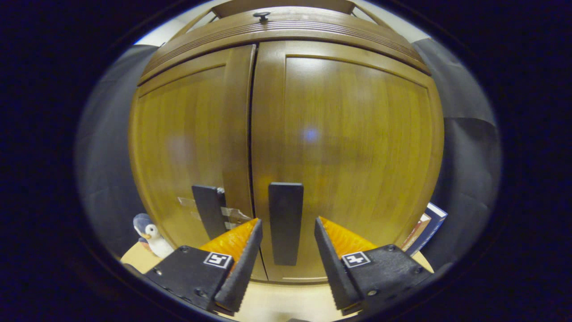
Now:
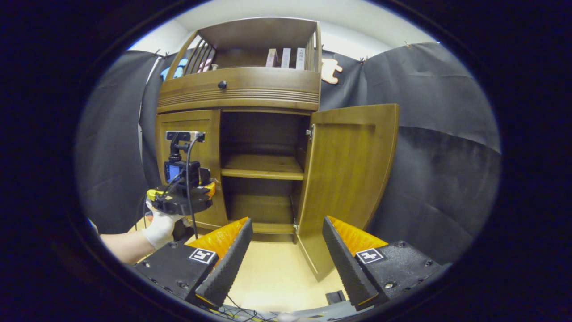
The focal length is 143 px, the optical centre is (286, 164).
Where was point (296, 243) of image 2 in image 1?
hidden
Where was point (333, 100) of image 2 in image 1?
hidden
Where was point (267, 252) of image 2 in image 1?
hidden
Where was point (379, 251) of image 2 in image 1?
on the gripper
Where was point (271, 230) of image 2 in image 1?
hidden
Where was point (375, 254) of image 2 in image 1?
on the gripper
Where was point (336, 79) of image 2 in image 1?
hidden
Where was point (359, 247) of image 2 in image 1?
on the gripper
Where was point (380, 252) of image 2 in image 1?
on the gripper
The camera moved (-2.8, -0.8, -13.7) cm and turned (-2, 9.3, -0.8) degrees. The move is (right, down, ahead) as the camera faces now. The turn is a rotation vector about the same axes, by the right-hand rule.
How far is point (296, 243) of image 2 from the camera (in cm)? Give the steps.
Same point in image 1: hidden, so can't triangulate
Depth ≈ 57.7 cm
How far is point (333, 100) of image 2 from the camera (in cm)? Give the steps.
Same point in image 1: hidden, so can't triangulate
Depth ≈ 100.0 cm
